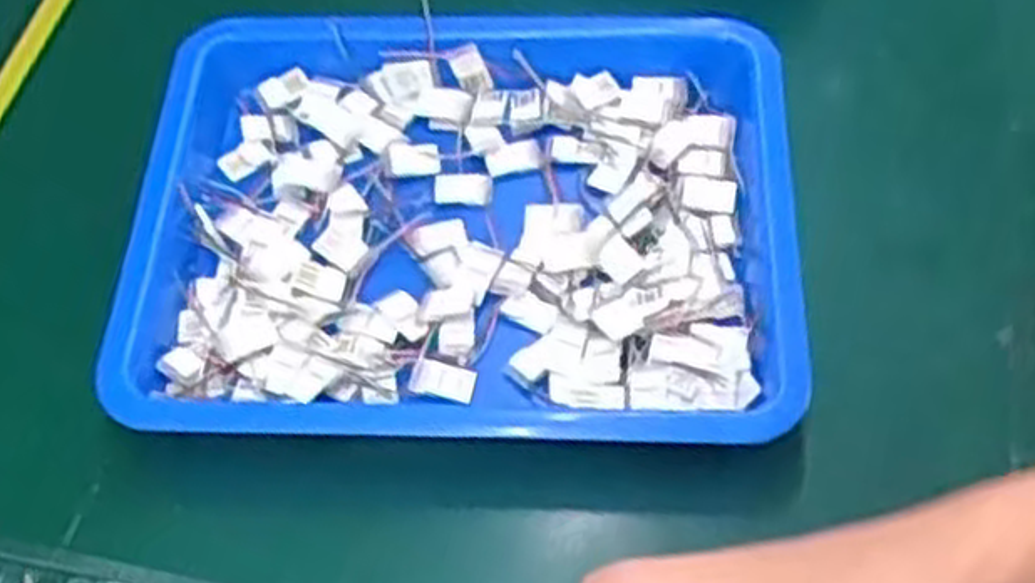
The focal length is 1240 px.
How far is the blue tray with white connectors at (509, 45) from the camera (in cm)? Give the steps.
Edges: (130, 229), (798, 229)
Actual size ≈ 22.5 cm
Size in the image = 798 − 130 = 668 px
Distance from the camera = focal length × actual size ÷ size in the image = 1240 × 22.5 ÷ 668 = 41.8 cm
